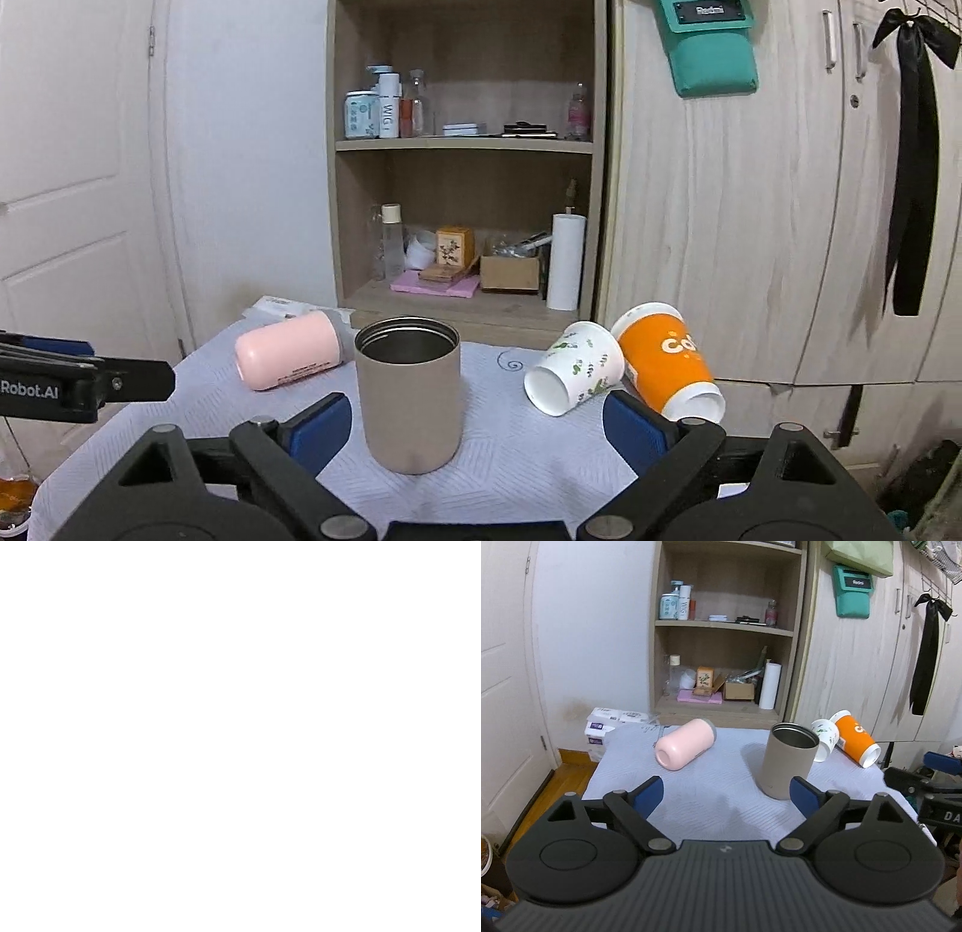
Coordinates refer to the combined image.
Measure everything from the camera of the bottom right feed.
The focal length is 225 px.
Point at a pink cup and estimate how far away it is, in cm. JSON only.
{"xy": [686, 743], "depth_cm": 36.7}
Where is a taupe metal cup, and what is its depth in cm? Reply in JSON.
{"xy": [789, 760], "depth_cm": 29.6}
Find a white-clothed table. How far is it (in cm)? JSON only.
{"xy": [709, 806], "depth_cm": 31.1}
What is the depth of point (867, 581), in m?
0.488
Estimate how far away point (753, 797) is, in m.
0.335
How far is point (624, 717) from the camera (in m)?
0.952
